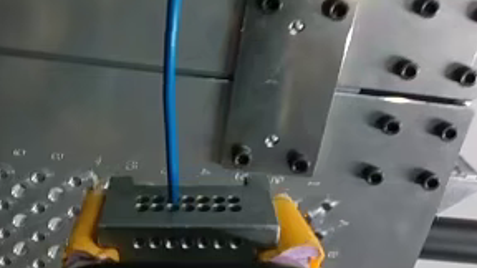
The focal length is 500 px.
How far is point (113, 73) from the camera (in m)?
0.247
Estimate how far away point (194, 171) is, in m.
0.270
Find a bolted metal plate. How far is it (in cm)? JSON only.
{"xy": [293, 42], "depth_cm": 23.4}
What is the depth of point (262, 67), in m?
0.240
